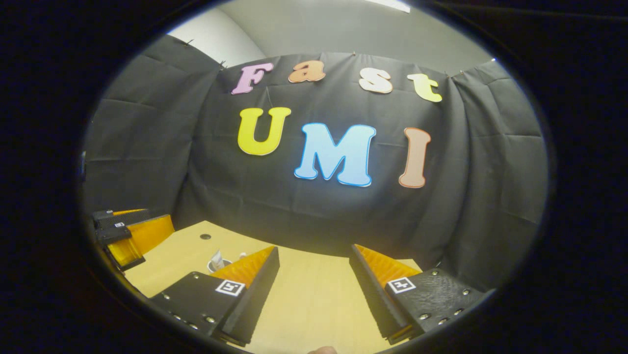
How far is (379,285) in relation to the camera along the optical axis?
2.78 inches

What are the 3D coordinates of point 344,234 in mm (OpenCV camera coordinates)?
(140, 286, 696)

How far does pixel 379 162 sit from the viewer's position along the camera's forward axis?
0.667 meters

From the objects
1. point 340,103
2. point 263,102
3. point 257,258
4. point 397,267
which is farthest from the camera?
point 263,102

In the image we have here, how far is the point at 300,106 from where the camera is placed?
79.3cm

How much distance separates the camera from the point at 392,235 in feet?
2.139

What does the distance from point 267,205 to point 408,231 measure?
0.734 metres

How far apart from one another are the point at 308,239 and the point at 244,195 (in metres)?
0.437

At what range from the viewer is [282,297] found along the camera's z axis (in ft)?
1.108

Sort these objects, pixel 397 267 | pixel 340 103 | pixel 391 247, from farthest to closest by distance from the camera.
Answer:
pixel 340 103 → pixel 391 247 → pixel 397 267

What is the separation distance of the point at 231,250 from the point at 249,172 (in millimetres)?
470

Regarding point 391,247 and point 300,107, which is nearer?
point 391,247

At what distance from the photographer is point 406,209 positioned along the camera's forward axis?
63.5 centimetres

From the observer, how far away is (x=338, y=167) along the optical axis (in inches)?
28.30

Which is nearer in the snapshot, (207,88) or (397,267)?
(397,267)

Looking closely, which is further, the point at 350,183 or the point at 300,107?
the point at 300,107

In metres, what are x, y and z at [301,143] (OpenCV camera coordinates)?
(-0.066, -0.214, 0.770)

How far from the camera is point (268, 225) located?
778 mm

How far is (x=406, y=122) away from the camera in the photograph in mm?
642

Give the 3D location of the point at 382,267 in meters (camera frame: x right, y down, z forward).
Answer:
(0.051, 0.074, 0.095)

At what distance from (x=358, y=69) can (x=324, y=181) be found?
2.789ft

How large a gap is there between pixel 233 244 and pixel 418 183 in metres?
0.892

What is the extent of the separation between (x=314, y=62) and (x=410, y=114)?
773 millimetres
